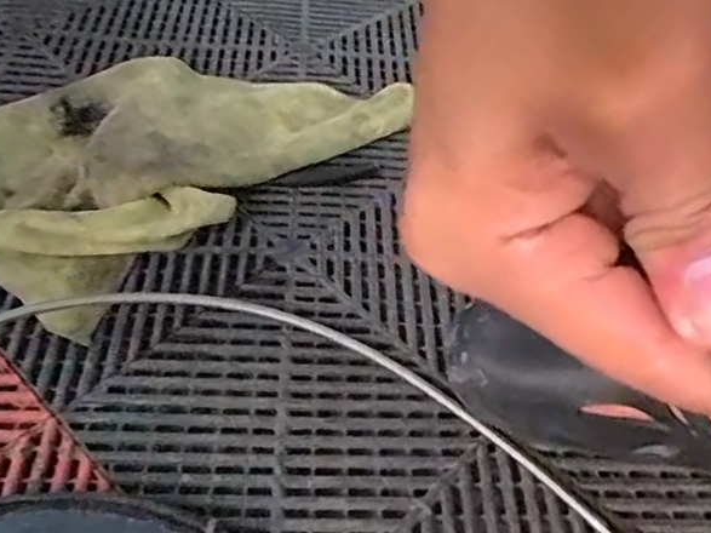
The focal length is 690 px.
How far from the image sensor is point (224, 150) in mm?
560

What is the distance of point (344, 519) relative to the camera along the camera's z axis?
1.321 feet

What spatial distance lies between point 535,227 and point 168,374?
377mm

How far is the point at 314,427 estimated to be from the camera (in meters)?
0.439

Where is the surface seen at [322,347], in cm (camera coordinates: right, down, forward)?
(-2.3, 5.6, 47.4)

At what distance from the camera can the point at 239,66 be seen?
2.262 feet

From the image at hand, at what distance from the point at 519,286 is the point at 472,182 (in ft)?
0.070

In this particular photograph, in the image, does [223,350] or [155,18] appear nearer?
[223,350]

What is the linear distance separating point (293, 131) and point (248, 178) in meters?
0.077

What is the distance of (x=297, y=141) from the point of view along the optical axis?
0.593 m

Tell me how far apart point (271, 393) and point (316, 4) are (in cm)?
50.4

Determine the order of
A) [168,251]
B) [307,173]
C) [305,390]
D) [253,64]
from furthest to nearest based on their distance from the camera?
[253,64] > [307,173] > [168,251] > [305,390]

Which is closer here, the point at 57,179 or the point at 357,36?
the point at 57,179

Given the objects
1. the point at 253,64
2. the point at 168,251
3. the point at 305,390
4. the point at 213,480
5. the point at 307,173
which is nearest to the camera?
the point at 213,480

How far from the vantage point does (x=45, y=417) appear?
0.427 meters

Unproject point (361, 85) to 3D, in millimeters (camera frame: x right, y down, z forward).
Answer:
(6, -179, 678)

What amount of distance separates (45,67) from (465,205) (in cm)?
65.8

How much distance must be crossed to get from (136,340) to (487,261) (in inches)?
15.12

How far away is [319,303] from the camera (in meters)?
0.497

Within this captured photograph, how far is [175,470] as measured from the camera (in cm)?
41.3

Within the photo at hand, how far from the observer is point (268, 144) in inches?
22.93

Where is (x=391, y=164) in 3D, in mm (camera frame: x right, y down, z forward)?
(32, -91, 609)

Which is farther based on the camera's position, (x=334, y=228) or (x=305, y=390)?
(x=334, y=228)
